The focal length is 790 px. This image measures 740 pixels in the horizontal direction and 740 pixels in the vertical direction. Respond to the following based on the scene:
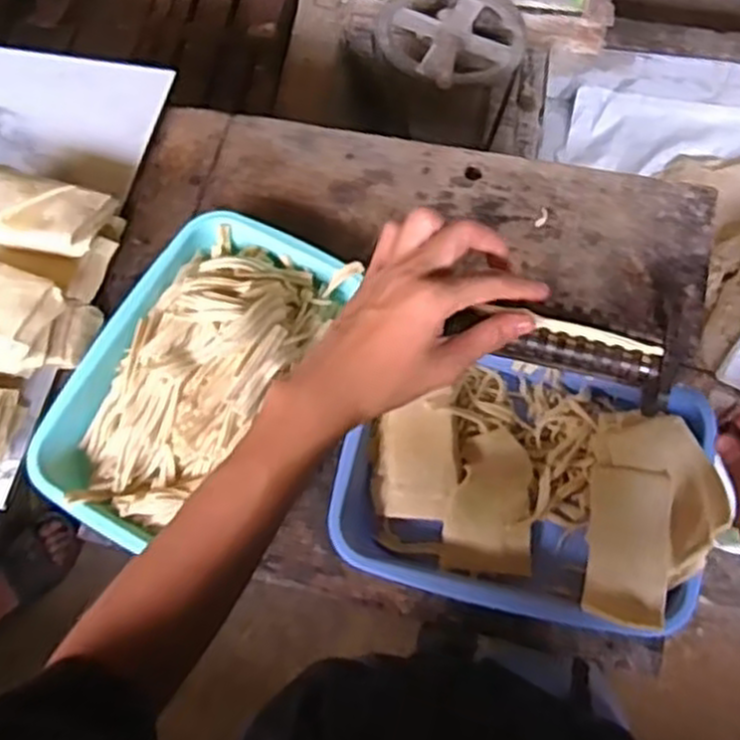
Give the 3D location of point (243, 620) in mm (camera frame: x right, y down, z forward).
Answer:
(-226, 454, 1513)

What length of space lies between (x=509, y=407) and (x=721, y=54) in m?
1.24

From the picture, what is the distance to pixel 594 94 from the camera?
5.520 ft

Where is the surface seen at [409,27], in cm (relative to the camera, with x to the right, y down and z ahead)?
(5.4, -46.3, 103.2)

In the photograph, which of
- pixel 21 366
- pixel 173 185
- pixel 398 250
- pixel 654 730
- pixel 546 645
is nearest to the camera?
pixel 398 250

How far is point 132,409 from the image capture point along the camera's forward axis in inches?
29.17

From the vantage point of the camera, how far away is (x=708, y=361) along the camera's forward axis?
142.4 cm

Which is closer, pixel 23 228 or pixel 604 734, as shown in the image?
pixel 604 734

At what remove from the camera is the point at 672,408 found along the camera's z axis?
65.4cm

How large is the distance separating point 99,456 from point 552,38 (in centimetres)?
80.5

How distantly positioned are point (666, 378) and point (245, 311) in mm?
383

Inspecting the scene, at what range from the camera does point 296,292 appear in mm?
774

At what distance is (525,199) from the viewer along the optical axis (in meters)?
0.80

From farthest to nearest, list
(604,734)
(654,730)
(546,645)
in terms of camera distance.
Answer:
(654,730)
(546,645)
(604,734)

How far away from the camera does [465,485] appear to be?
68.9cm

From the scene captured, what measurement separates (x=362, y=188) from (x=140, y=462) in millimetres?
345

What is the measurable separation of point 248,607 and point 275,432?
1.15 metres

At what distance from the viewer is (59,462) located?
0.76 meters

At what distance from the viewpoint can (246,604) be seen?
59.97 inches

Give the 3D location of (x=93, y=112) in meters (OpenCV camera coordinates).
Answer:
(-0.301, -0.285, 0.882)

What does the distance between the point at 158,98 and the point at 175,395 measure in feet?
1.16

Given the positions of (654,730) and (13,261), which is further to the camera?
(654,730)

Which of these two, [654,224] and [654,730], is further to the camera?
[654,730]
